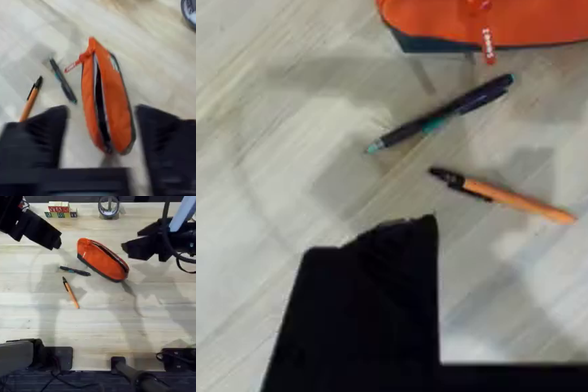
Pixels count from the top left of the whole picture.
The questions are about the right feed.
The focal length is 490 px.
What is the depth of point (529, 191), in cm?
45.6
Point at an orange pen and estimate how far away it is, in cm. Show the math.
Location: (505, 197)
Edge pixels: (430, 173), (575, 219)
Apparent span = √((575 − 430)² + (219 − 173)²) = 152 px
Real span ≈ 14.2 cm
Distance = focal length × real span / apparent span = 490 × 14.2 / 152 = 45.8 cm
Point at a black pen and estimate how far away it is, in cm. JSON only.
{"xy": [444, 115], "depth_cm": 42.9}
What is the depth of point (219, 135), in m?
0.416
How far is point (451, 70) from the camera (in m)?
0.432
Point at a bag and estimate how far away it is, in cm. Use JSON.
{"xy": [525, 5], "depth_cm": 35.7}
